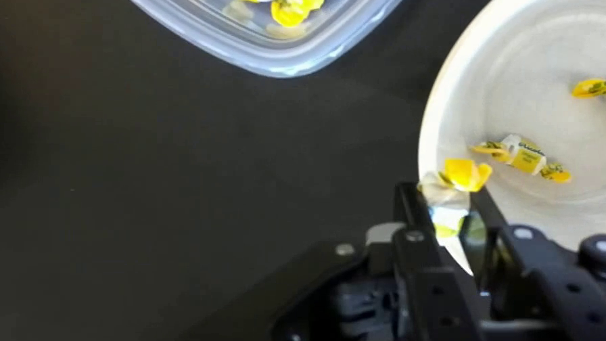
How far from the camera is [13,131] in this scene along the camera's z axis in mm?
328

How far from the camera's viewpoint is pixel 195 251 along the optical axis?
33.6cm

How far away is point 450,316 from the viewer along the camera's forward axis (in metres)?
0.087

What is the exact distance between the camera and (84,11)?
0.958ft

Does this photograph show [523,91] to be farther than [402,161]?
No

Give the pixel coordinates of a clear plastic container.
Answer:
(277,65)

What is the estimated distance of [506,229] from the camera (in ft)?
0.421

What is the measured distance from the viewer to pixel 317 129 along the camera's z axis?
0.290 m

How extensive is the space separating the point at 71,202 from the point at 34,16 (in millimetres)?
115

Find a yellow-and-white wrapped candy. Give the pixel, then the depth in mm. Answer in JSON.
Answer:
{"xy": [450, 191], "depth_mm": 163}

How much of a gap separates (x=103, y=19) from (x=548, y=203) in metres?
0.270

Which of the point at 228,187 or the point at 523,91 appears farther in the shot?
the point at 228,187

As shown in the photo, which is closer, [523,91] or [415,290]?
[415,290]

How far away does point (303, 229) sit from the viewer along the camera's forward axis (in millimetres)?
315

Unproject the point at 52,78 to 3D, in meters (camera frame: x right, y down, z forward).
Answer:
(-0.147, -0.054, 0.310)

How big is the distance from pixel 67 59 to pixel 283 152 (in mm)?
135

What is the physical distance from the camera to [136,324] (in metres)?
0.367

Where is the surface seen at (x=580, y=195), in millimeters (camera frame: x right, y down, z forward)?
(154, 14, 262)

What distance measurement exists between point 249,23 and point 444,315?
206 mm
